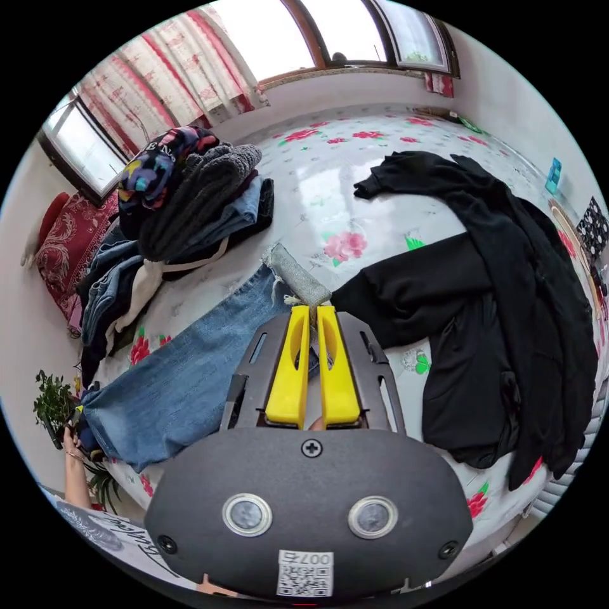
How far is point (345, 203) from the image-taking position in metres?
0.45

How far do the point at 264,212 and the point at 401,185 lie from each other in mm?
426

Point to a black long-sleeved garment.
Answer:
(482, 317)

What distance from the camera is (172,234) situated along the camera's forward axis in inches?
16.12

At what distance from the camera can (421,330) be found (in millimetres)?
263

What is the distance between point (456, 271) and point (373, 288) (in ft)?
0.62

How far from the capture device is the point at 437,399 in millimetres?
216

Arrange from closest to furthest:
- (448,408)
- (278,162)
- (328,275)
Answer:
(448,408) → (328,275) → (278,162)

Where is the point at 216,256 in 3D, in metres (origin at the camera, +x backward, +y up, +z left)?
(-0.485, 0.161, 0.265)

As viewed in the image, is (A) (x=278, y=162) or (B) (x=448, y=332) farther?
(A) (x=278, y=162)

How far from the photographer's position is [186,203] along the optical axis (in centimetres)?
36.0

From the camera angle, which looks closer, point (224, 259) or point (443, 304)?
point (443, 304)

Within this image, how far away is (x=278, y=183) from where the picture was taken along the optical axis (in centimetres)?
59.1

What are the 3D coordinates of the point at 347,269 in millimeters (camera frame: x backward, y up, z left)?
(-362, 85, -93)

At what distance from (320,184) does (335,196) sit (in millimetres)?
109

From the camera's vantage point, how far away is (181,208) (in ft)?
1.20

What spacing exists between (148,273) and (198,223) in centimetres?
34.7

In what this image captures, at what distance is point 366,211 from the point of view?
0.42 metres
